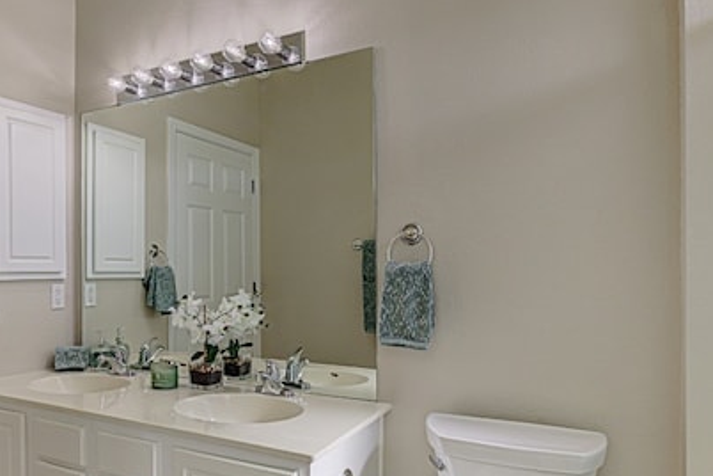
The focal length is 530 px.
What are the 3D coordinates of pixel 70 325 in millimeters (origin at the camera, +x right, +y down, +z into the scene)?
(-1373, 419, 2364)

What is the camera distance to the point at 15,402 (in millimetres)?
1712

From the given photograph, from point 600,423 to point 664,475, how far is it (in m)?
0.19

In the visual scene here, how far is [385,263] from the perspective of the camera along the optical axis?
1821 millimetres

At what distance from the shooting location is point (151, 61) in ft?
7.56

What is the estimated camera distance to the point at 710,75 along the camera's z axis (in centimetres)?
146

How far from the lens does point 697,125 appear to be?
146cm

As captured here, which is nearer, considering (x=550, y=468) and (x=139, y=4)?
(x=550, y=468)

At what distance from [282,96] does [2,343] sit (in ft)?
5.08

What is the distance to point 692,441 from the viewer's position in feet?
4.65

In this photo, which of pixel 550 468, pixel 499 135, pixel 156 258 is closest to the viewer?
pixel 550 468

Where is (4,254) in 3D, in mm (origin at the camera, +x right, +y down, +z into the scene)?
(-1488, 68, 2068)

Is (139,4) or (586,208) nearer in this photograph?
(586,208)

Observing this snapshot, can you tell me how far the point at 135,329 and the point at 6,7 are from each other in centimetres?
149

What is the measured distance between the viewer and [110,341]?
2.28 metres

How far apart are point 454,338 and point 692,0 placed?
3.46ft

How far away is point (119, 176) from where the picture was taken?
2.34 metres

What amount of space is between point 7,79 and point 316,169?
1.44 metres

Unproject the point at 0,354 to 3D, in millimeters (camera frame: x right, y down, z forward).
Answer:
(-1498, 487, 2032)

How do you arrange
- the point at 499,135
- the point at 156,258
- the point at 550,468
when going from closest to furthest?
1. the point at 550,468
2. the point at 499,135
3. the point at 156,258

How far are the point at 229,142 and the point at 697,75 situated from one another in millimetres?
1472

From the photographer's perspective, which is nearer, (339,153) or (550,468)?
(550,468)

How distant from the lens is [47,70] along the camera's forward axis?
234 centimetres
